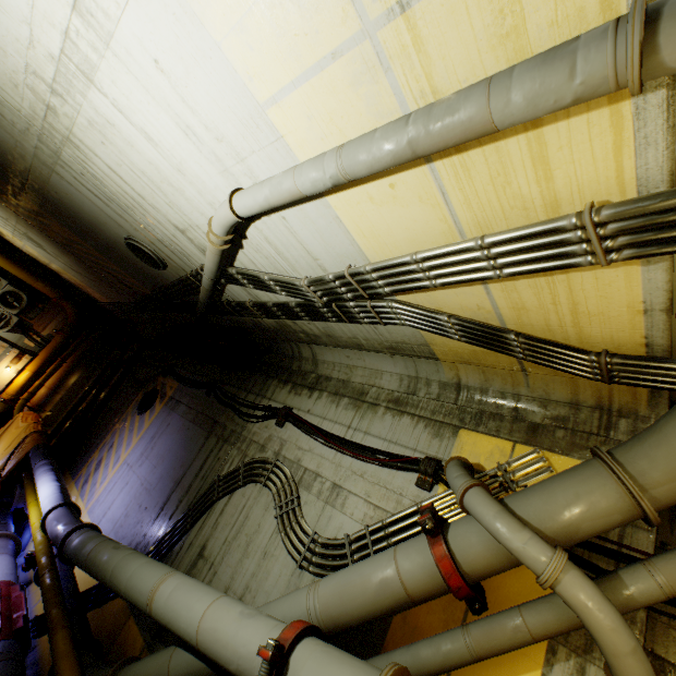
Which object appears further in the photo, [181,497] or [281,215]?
[181,497]

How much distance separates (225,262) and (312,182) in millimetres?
3080

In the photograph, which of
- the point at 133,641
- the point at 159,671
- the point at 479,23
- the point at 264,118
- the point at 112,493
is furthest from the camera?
the point at 112,493

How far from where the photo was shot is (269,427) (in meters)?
6.52

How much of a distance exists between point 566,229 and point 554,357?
1580mm

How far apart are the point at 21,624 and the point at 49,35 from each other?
27.9ft

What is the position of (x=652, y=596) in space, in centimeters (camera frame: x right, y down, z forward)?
(226, 185, 254)

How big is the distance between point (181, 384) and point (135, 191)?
20.4ft

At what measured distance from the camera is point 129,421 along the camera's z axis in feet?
33.6

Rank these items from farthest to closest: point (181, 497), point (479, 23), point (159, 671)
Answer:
point (181, 497)
point (159, 671)
point (479, 23)

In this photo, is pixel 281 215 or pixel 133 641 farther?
pixel 133 641

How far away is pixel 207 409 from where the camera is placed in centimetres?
815

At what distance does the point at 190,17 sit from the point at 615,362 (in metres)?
4.11

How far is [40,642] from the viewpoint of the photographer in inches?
258

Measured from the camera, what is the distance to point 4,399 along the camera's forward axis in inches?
497

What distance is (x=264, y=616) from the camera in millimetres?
3329

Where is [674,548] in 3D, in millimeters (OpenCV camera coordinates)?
(2490, 1560, 2616)

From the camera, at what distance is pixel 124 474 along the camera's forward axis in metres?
8.53

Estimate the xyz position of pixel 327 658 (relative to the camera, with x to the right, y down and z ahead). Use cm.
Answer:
(-8, 251, 276)

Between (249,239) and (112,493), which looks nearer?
(249,239)

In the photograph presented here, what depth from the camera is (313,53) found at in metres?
2.09

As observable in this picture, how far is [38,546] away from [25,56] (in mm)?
7843

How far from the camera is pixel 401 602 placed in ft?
10.4
